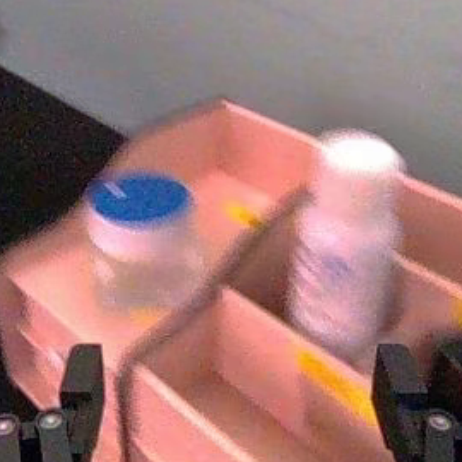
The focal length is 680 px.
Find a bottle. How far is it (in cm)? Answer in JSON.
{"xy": [346, 228], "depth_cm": 28.5}
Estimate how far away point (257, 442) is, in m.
0.330
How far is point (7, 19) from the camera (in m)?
0.845
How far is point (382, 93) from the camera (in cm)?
47.0
